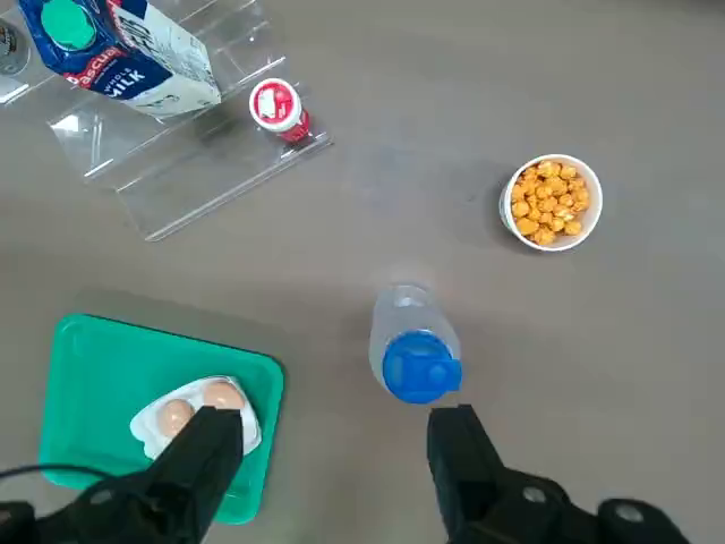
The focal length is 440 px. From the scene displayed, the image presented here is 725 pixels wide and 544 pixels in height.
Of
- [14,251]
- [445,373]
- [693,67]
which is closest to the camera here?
[445,373]

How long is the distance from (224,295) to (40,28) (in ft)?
1.22

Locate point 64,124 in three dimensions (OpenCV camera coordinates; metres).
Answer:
(-0.418, -0.211, 0.601)

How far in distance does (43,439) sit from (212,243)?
0.39 m

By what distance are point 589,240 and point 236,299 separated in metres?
0.50

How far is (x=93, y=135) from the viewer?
60.1 cm

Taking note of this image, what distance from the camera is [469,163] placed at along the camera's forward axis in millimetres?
590

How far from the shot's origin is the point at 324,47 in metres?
0.58

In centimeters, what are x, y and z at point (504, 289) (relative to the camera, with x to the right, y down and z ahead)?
(19.3, 1.8, 61.0)

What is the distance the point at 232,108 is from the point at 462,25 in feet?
1.06

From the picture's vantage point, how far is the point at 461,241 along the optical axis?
60.4cm

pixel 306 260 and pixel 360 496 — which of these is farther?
pixel 360 496

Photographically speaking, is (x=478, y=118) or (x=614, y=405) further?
(x=614, y=405)

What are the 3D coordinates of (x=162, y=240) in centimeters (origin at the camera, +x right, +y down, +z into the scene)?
(-28.8, -5.1, 61.7)

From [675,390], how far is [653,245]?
213 mm

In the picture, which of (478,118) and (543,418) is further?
(543,418)

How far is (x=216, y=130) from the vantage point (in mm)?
595

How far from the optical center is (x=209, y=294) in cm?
62.5

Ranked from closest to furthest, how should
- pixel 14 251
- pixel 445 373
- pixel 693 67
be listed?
pixel 445 373 < pixel 693 67 < pixel 14 251

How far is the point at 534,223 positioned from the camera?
0.54 m

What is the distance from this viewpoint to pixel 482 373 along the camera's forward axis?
626 mm

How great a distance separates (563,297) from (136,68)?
1.857 ft

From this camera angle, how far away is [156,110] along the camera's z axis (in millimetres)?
456
